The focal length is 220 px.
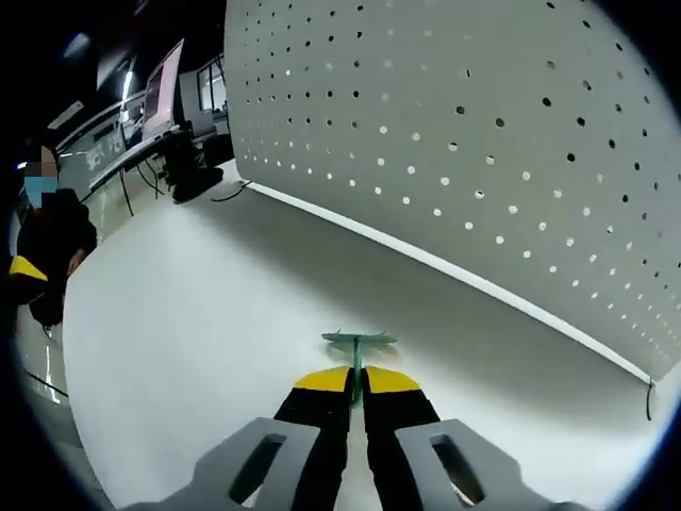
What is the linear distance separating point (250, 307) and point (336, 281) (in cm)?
6.9

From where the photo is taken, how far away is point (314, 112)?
0.538 feet

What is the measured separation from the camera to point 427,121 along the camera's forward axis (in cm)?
12.2

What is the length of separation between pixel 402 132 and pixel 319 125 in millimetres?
78

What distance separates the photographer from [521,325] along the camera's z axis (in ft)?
0.464

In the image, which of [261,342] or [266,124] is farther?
[266,124]

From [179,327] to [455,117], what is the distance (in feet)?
0.806

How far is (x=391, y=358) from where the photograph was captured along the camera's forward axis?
12.9cm

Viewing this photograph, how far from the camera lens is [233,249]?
0.198m

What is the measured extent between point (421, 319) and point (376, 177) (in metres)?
0.115

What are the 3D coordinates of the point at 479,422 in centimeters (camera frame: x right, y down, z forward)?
(7.5, 9.6, 9.3)

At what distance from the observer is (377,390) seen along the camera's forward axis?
80 millimetres

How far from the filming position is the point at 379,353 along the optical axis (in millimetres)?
131

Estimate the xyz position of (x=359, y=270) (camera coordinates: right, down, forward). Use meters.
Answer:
(0.004, 0.008, 0.182)

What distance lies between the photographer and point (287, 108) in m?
0.175

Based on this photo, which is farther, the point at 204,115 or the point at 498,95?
the point at 204,115

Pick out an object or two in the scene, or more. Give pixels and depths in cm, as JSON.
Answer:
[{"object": "pegboard", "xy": [479, 138], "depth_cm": 10.8}, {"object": "green hook", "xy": [358, 343], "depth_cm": 12.5}]

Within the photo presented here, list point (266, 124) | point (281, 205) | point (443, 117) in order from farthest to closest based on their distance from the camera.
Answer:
1. point (281, 205)
2. point (266, 124)
3. point (443, 117)
